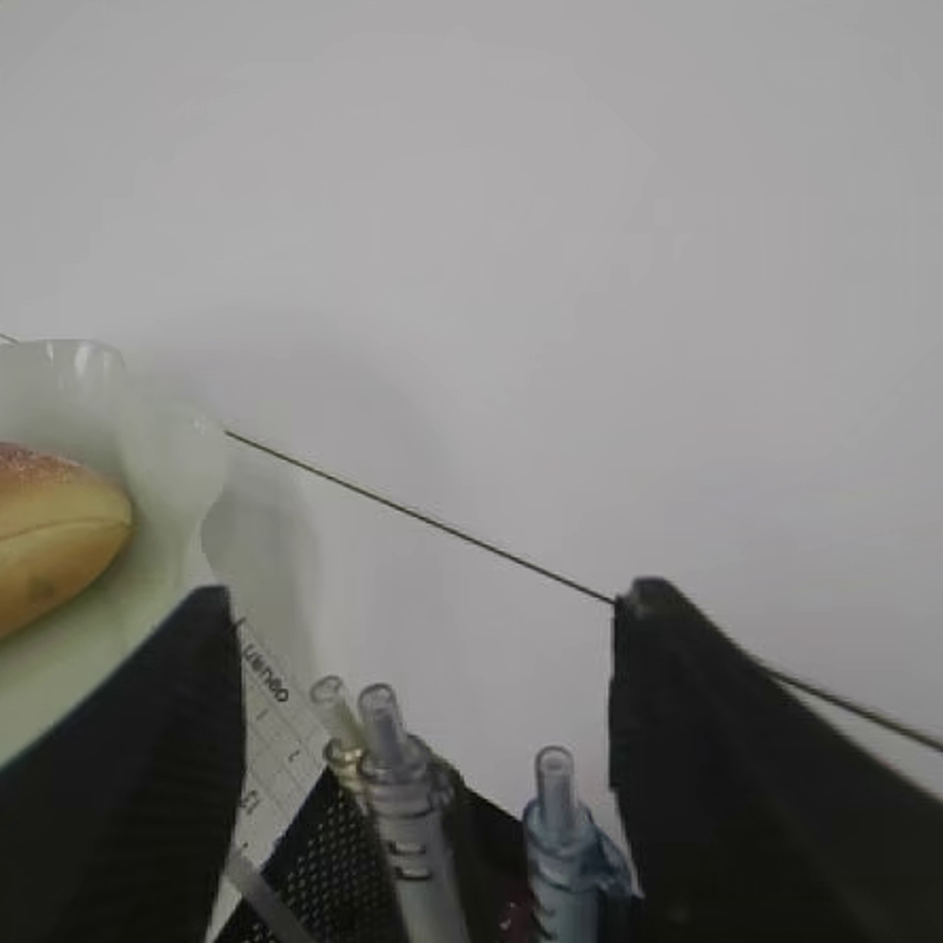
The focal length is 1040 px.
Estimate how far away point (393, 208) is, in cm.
43.9
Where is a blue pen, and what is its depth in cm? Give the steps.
Location: (579, 869)
Edge pixels: (528, 850), (611, 841)
Span in pixels = sqrt((611 - 528)^2 + (850 - 841)^2) = 83 px
Physical span: about 1.3 cm
Distance from the camera = focal length * physical span / span in pixels = 1040 * 1.3 / 83 = 16.3 cm
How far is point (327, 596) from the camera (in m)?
0.340
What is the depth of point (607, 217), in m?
0.398
